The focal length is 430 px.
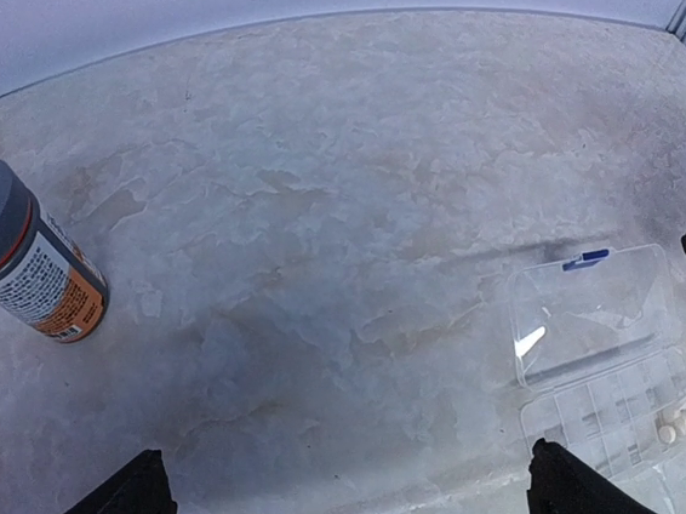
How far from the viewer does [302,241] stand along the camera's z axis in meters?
0.255

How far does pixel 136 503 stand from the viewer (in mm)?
76

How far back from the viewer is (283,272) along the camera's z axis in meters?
0.244

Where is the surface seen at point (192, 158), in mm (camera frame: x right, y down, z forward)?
(-106, -69, 283)

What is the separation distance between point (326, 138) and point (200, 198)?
98 millimetres

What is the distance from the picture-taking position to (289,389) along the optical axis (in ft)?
0.695

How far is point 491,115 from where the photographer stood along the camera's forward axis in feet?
1.056

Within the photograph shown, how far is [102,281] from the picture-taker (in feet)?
0.734

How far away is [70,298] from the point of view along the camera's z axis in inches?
7.41

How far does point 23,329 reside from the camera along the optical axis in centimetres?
21.5

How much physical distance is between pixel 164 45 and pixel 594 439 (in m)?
0.466

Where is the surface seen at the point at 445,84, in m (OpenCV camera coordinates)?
(0.087, -0.147, 0.337)

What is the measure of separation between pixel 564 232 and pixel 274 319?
0.201 metres

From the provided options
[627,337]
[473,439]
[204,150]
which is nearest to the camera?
[473,439]

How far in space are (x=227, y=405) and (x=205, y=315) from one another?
52 millimetres

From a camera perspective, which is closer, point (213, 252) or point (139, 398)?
point (139, 398)

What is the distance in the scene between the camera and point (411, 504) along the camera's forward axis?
0.608 feet

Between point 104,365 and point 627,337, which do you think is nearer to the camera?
point 104,365

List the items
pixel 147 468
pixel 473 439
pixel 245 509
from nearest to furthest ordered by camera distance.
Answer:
1. pixel 147 468
2. pixel 245 509
3. pixel 473 439

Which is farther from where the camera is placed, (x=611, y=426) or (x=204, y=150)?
(x=204, y=150)

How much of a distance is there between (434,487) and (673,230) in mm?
279

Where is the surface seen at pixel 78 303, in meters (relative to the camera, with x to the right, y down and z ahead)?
(-0.139, 0.024, 0.195)

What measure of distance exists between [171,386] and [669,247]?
0.363m
